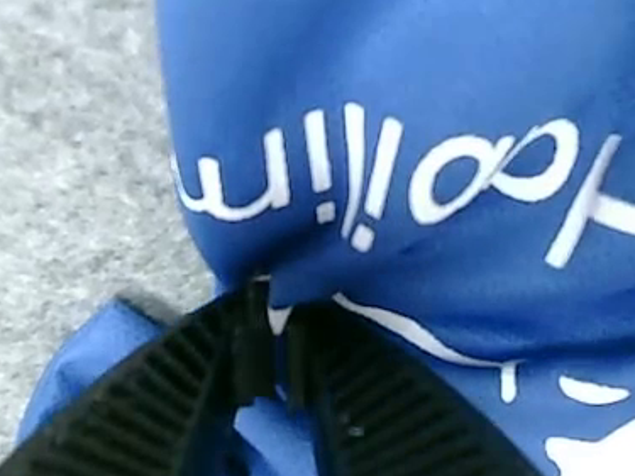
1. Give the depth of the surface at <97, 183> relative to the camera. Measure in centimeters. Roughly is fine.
The surface at <97, 183> has a depth from the camera of 12 cm.
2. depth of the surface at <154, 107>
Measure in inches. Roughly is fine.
The distance between the lens and the surface at <154, 107> is 5 in.
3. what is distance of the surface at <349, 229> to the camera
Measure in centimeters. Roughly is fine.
In this image, the depth of the surface at <349, 229> is roughly 12 cm.
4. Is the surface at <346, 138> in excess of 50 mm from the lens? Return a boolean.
true
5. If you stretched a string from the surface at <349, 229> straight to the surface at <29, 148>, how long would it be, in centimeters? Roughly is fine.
Going straight from the surface at <349, 229> to the surface at <29, 148> covers 5 cm.
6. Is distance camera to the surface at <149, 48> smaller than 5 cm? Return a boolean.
false
